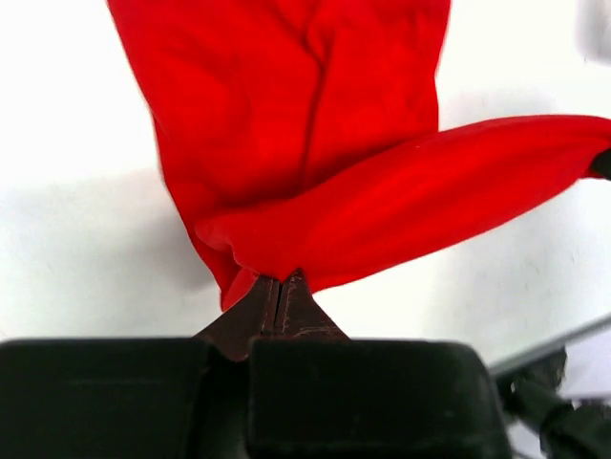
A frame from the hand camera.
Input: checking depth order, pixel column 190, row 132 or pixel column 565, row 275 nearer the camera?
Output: pixel column 190, row 132
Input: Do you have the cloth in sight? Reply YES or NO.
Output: YES
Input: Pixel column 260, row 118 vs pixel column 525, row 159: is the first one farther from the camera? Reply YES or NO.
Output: YES
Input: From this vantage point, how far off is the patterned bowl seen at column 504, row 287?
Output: I can't spot any patterned bowl.
